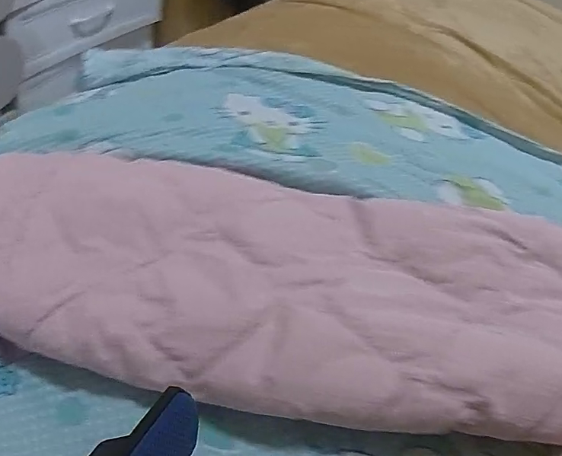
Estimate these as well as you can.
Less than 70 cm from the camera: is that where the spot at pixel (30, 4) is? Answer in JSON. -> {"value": false}
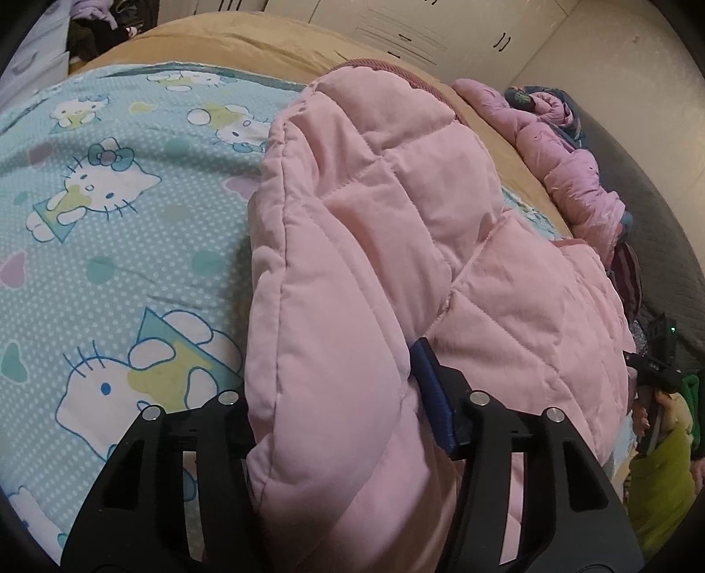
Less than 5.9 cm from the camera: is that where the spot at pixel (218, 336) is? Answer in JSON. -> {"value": false}
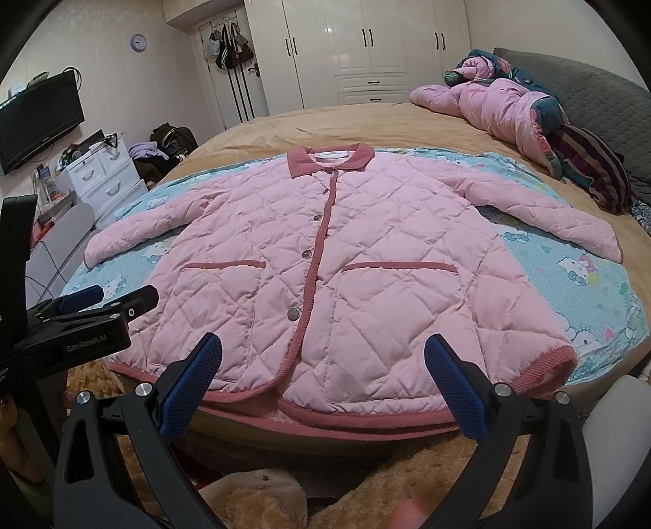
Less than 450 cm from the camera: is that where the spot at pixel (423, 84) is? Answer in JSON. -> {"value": true}
